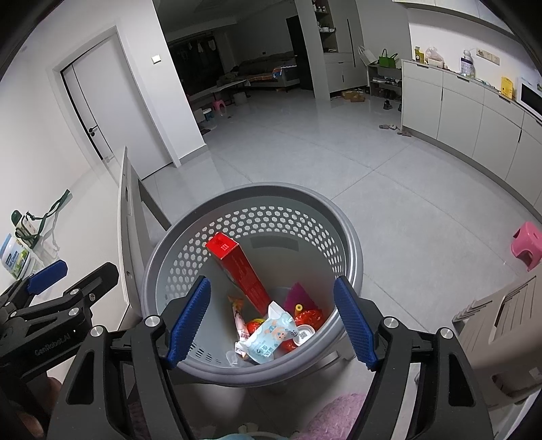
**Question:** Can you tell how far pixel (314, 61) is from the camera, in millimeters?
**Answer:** 2406 millimeters

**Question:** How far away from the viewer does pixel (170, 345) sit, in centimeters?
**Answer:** 6.3 centimeters

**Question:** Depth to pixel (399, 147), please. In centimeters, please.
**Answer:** 156.4 centimeters

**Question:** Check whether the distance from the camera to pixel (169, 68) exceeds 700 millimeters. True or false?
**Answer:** True

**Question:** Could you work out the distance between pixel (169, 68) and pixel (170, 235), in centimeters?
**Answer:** 224.0 centimeters

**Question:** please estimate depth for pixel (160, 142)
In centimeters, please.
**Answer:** 211.8 centimeters

